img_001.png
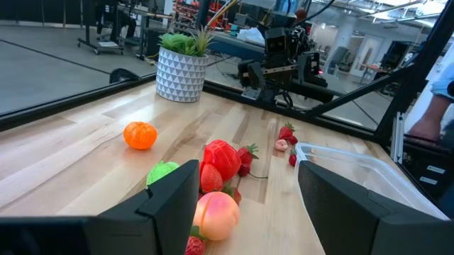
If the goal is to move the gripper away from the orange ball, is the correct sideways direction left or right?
right
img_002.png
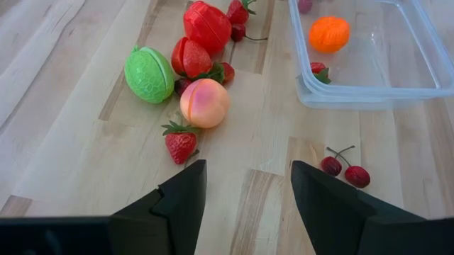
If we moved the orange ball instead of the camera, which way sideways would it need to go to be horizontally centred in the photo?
left
